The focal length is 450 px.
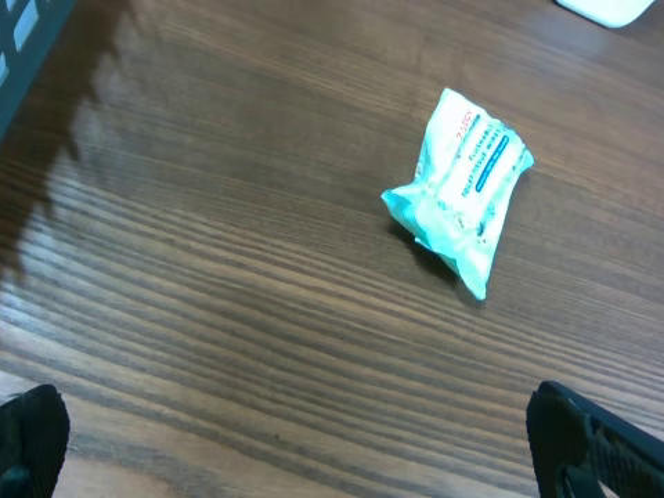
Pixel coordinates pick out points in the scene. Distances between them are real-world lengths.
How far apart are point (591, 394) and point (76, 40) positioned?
0.38 m

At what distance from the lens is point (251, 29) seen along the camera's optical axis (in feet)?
1.03

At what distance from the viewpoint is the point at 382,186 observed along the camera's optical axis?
0.29 metres

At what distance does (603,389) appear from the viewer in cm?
28.5

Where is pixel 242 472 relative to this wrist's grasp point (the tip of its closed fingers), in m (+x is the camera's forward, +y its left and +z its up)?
(0.108, 0.033, -0.069)

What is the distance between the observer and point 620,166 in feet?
1.25

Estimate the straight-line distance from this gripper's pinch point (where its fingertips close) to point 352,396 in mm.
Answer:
146

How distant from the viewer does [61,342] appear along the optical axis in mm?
199

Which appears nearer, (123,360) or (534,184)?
(123,360)

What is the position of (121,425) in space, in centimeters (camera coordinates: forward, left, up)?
(19.4, 9.5, -7.9)

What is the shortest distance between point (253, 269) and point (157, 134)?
0.327 feet

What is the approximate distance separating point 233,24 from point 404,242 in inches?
7.66

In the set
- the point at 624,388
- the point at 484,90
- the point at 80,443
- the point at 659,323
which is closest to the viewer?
the point at 80,443

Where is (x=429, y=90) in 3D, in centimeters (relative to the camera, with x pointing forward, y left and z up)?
(34.6, -7.3, 12.0)

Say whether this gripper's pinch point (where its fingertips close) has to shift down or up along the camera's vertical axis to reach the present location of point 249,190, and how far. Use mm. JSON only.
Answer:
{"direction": "up", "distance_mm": 68}

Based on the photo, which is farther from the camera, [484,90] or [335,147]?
[484,90]

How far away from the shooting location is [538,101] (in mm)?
382

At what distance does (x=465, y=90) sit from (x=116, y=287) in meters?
0.29

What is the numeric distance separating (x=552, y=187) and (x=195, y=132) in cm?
25.9

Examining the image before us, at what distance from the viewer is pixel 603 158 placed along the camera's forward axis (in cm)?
37.7

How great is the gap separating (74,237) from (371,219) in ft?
0.55

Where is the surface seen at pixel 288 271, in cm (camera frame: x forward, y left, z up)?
(24.9, 2.5, -1.3)

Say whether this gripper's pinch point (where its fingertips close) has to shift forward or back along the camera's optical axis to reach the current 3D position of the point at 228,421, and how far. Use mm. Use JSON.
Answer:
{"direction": "forward", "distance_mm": 114}

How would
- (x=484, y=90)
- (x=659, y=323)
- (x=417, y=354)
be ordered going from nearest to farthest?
(x=417, y=354)
(x=659, y=323)
(x=484, y=90)

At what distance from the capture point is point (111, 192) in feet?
0.77

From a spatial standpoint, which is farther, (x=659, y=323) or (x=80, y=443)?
(x=659, y=323)

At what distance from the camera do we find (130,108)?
259mm
